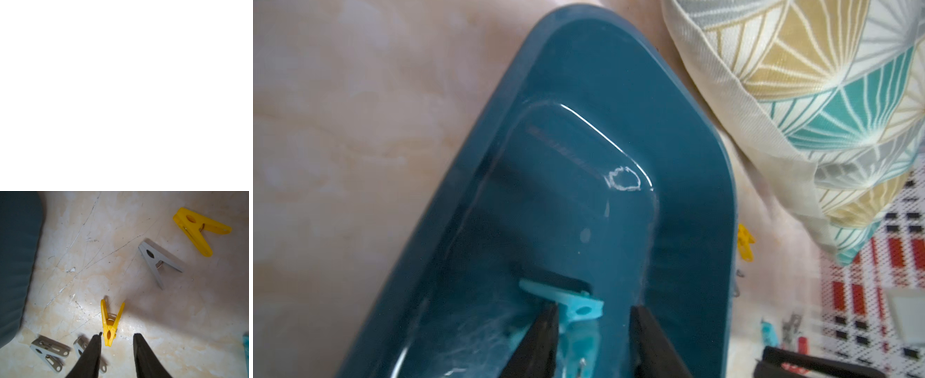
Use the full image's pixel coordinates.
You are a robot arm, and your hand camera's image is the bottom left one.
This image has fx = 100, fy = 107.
(1) How much is the distance from the yellow clothespin at (110, 320) to the table at (78, 271) (cm)? Answer in JSON.
Solution: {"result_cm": 7.3}
(2) How far does the yellow clothespin at (110, 320) lie from the point of view of this shot (cm)? Answer in JSON.
Solution: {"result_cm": 13.6}
(3) please estimate depth for point (232, 346)
In cm, please. Answer in JSON.
Solution: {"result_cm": 13.8}
